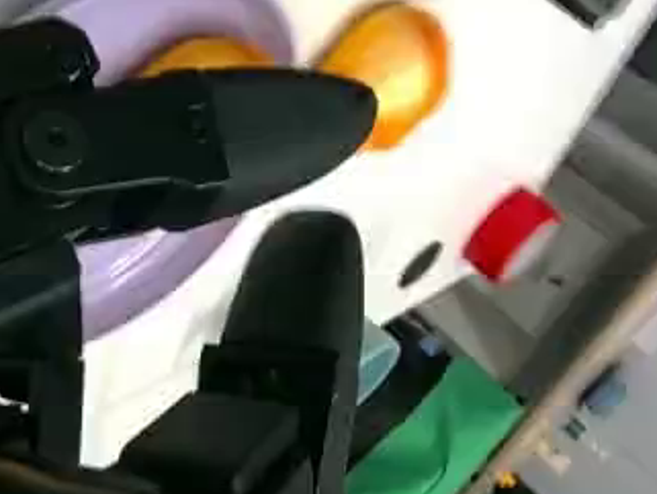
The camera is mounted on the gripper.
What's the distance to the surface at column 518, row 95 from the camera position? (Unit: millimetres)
672 mm
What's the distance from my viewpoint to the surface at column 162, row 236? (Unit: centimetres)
41.0 cm
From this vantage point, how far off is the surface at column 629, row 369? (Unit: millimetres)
2461 mm
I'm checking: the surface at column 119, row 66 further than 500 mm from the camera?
No
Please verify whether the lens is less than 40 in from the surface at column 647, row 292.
No
